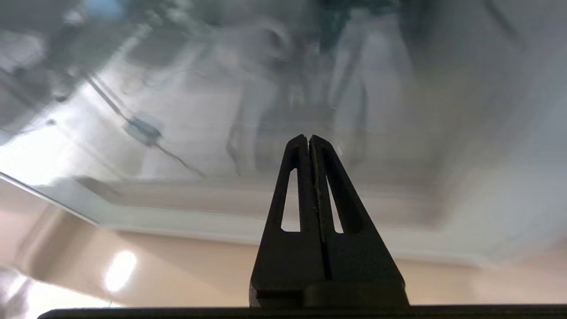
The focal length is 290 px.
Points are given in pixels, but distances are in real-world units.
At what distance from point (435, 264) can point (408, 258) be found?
0.023 metres

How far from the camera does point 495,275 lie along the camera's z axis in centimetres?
24.3

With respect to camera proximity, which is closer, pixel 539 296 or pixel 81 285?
pixel 539 296

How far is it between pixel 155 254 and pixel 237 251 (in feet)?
0.288

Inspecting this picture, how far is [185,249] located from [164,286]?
0.039 meters

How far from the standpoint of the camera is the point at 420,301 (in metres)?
0.239

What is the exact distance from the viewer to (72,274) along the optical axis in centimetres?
29.8

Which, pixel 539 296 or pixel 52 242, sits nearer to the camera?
pixel 539 296

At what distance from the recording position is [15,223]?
343mm

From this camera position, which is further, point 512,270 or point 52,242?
point 52,242

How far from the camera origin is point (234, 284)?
0.269 m

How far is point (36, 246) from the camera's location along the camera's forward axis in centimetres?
29.6

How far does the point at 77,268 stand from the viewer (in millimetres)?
300

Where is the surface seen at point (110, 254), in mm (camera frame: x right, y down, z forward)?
(-186, 100, 303)

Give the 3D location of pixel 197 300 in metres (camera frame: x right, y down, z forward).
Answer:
(-0.082, 0.131, 0.266)

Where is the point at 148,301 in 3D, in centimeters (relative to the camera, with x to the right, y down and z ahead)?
(-13.1, 13.5, 27.2)

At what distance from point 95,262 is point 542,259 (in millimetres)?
427

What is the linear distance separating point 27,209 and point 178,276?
0.767ft

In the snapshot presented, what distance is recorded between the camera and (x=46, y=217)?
310 millimetres

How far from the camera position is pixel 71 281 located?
294mm

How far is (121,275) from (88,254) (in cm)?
5.2
